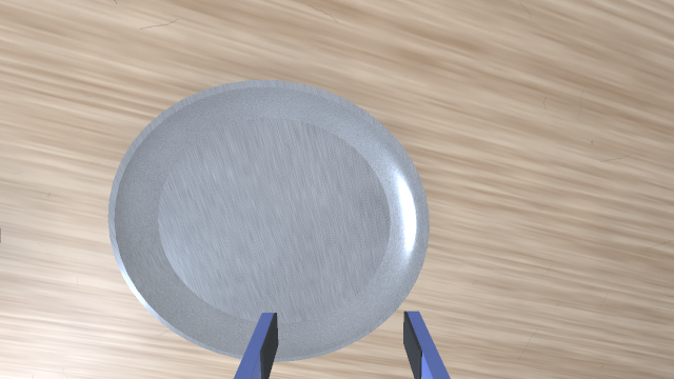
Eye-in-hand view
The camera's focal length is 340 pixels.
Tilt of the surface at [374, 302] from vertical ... 56°
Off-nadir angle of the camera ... 21°
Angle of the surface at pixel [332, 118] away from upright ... 60°
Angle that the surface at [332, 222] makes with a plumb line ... 90°
